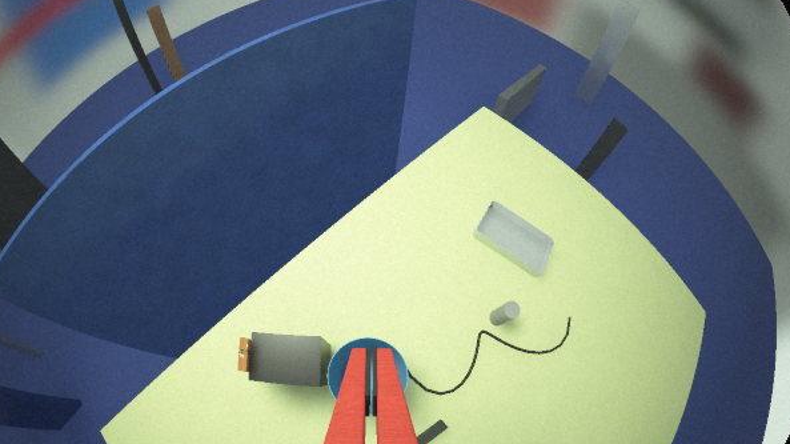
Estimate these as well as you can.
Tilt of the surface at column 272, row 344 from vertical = 90°
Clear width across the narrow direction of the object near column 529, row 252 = 8.4 cm
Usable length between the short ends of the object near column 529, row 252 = 15.0 cm
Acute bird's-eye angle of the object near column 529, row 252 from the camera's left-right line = 34°
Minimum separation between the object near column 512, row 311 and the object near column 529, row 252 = 9.6 cm
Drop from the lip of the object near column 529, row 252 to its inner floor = 2.2 cm
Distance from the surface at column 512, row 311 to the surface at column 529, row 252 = 16.4 cm
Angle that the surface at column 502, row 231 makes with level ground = 0°
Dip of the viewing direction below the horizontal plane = 59°
